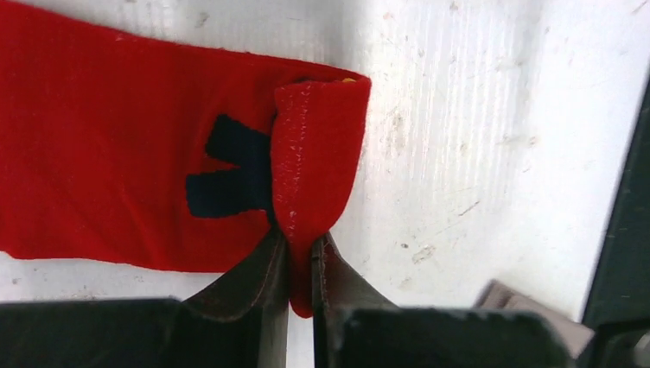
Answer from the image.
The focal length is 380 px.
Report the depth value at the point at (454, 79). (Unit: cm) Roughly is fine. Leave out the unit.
15
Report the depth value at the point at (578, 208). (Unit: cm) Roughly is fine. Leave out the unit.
19
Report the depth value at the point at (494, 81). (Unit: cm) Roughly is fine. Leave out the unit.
16
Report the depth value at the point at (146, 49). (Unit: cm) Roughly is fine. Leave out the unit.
12
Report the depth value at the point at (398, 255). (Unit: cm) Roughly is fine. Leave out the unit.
17
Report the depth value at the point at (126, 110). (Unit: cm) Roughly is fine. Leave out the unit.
12
